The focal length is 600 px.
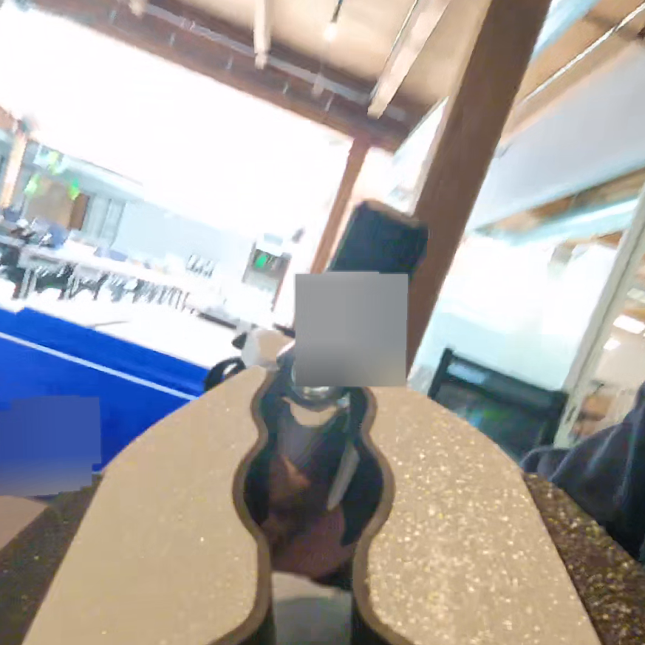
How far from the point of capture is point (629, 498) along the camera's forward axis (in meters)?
0.38

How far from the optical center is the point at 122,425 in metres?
0.44

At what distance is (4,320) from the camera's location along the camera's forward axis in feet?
2.02

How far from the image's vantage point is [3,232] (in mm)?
4298

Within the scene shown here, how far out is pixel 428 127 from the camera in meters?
4.76

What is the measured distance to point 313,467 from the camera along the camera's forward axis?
269 mm
